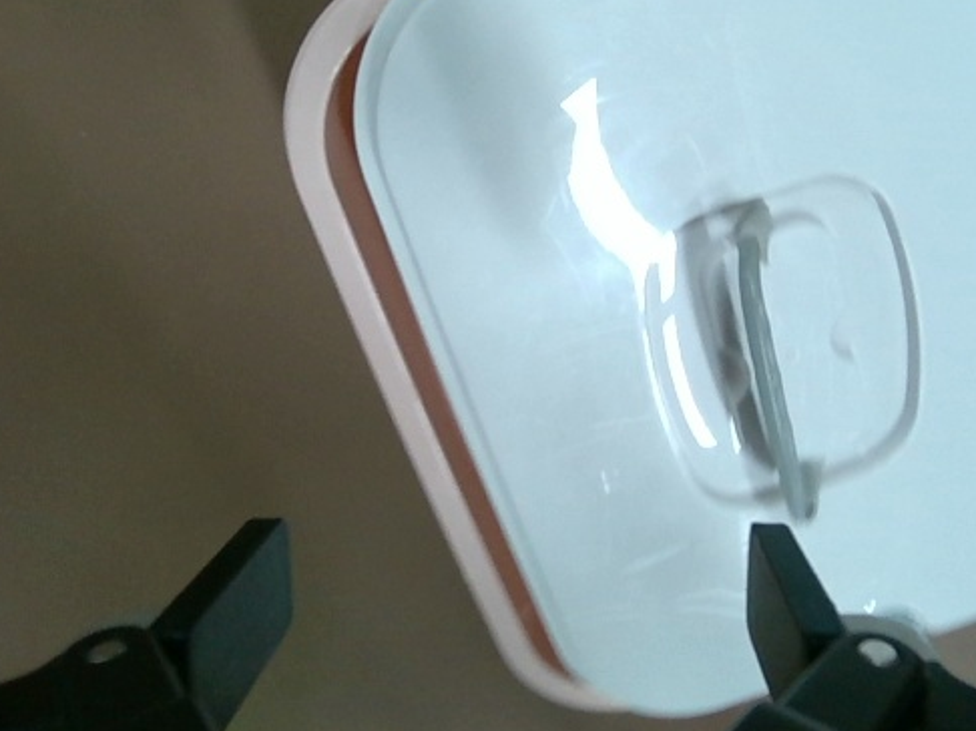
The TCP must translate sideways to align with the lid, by 66 millimetres right.
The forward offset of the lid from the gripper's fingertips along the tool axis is 113 millimetres.
